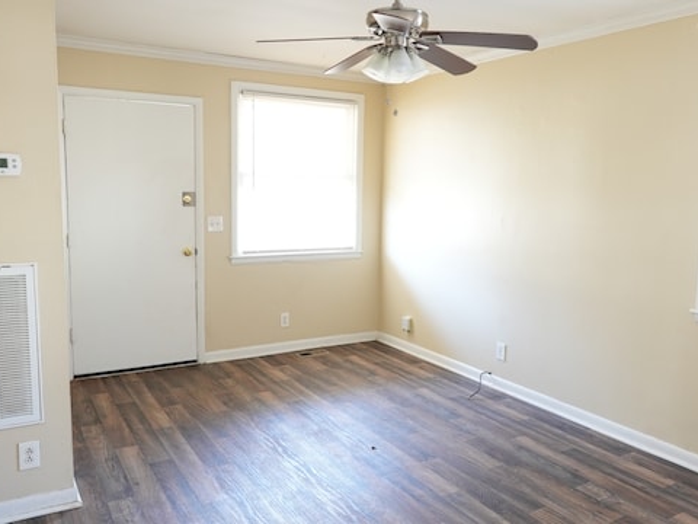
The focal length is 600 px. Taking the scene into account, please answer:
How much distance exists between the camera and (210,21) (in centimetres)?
371

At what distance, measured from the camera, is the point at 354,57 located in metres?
2.69

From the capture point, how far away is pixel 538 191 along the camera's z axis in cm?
401

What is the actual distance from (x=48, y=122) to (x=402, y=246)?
3387mm

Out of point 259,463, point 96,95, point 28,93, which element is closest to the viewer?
point 28,93

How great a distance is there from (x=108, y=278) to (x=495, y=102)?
3144 millimetres

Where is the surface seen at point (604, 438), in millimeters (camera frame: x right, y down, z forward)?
(1545, 1069, 3568)

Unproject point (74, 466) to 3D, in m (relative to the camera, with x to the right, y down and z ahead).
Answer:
(-1.44, 1.07, 3.22)

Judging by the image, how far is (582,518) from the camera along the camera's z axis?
8.88 ft

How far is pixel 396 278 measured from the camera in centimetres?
557

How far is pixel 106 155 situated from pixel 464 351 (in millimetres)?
3100

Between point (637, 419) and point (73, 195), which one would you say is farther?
point (73, 195)

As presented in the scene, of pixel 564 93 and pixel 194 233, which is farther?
pixel 194 233

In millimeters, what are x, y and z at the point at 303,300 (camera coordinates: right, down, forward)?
(-407, 345, 5406)

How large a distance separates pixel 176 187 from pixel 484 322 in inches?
103

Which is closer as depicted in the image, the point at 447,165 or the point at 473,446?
the point at 473,446

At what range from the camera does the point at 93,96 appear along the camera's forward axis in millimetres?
4390

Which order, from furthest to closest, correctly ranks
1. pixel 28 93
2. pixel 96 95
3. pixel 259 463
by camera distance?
pixel 96 95
pixel 259 463
pixel 28 93

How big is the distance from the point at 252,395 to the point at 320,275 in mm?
1486

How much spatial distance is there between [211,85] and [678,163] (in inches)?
134

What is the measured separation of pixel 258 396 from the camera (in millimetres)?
4275

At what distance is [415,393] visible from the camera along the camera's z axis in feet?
14.3

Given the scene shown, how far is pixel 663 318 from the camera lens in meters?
3.28
